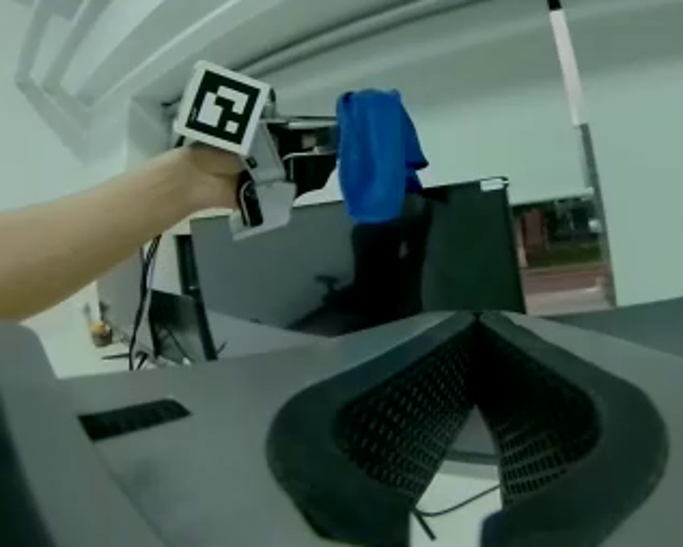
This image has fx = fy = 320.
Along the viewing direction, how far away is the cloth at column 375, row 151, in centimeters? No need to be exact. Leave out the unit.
31

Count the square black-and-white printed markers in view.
One

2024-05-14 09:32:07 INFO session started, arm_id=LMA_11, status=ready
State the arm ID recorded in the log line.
LMA_11

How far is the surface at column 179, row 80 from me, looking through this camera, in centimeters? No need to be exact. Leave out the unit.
129

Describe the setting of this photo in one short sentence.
It is an indoor room with pale walls and a large dark screen.

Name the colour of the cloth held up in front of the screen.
Blue

